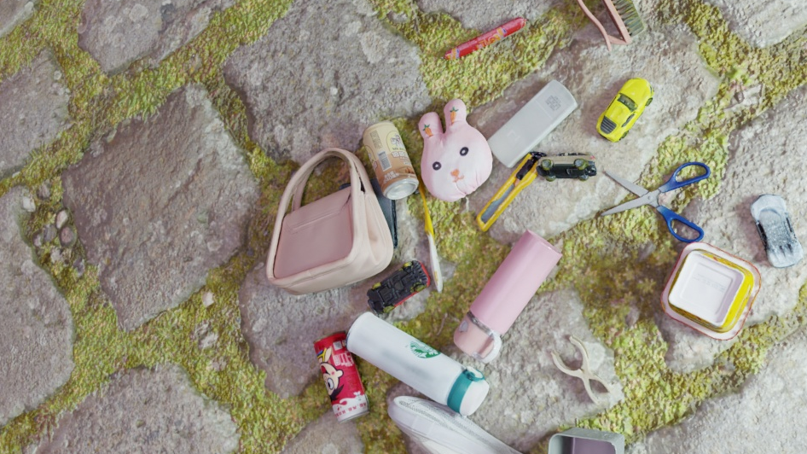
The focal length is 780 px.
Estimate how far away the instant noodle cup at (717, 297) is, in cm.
103.6
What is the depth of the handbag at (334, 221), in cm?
124.2
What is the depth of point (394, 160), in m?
1.205
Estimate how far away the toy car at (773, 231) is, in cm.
106.7
